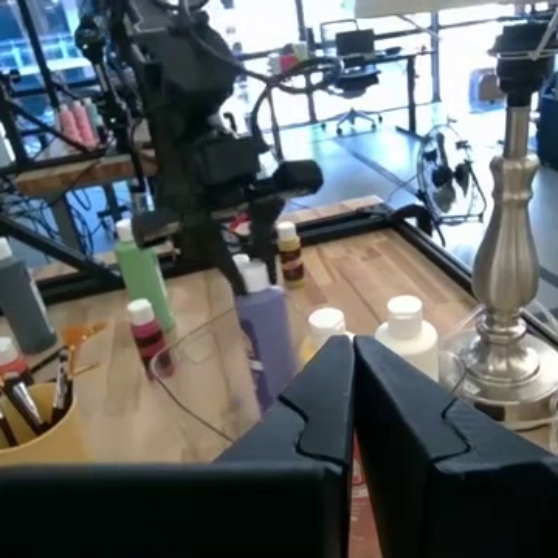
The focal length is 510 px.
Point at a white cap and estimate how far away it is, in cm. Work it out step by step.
Pixel: (403, 304)
Edge pixels: (405, 296), (405, 337)
Size in the image = 337 - 296 = 41 px
Physical size: about 3.1 cm
Distance = focal length * physical size / size in the image = 510 * 3.1 / 41 = 38.6 cm
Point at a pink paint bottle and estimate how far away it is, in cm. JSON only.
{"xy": [146, 327], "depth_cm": 58.6}
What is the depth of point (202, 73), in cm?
40.7
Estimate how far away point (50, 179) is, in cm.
158.5
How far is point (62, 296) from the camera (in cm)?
82.4
